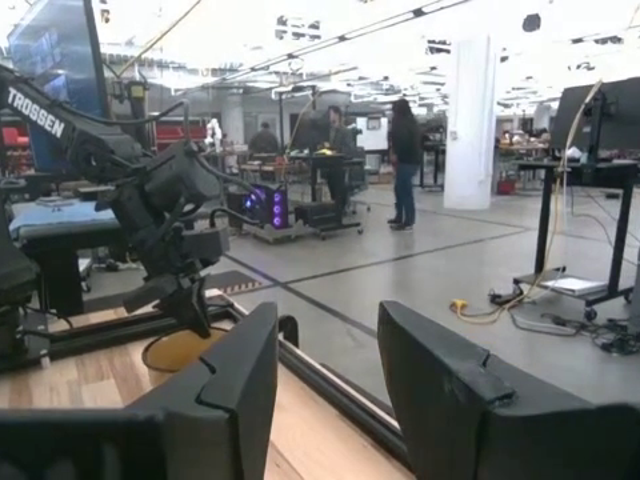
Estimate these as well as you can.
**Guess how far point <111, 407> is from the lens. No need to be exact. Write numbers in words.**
fifty-four centimetres

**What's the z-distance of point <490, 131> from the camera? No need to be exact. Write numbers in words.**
five hundred ninety-six centimetres

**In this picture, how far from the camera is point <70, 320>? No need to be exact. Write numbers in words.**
seventy-seven centimetres

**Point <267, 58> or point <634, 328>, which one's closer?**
point <634, 328>

